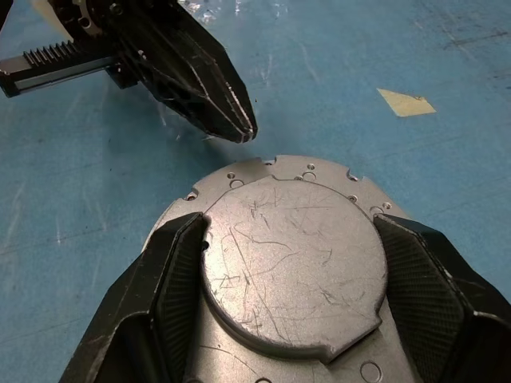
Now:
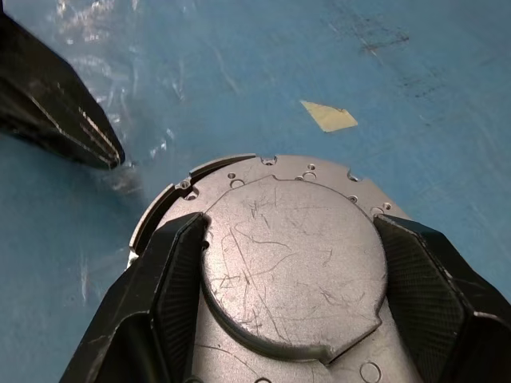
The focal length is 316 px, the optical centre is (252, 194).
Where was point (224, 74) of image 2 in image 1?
[307, 65]
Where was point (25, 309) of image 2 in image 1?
[133, 226]
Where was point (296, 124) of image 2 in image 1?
[371, 108]
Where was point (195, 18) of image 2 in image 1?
[285, 20]
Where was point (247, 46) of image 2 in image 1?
[331, 42]
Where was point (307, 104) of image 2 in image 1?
[384, 92]
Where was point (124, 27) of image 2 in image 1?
[226, 28]
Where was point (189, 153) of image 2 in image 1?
[270, 126]
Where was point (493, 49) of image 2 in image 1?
out of view
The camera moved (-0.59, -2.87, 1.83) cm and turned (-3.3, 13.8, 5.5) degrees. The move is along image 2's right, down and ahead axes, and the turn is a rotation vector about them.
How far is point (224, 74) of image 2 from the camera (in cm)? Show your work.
In image 1: (307, 65)
Lens distortion: small
Corrected for the turn = (307, 65) rotated by (3.3, -13.8, -5.5) degrees = (217, 43)
Shift in y = 43 − 74 = -31 px
Pixels from centre = 43 − 194 = -151 px
Depth = (focal length × move down − pixels from centre × move ahead) / shift = (316 × (-2.87) − (-151) × 1.83) / (-31) = (-906.92 − (-276.33)) / (-31) = -630.59 / (-31) = 20.3 cm
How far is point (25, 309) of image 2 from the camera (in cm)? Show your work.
In image 1: (133, 226)
Lens distortion: small
Corrected for the turn = (133, 226) rotated by (3.3, -13.8, -5.5) degrees = (40, 227)
Shift in y = 227 − 309 = -82 px
Pixels from centre = 227 − 194 = 33 px
Depth = (focal length × move down − pixels from centre × move ahead) / shift = (316 × (-2.87) − 33 × 1.83) / (-82) = (-906.92 − 60.39) / (-82) = -967.31 / (-82) = 11.8 cm
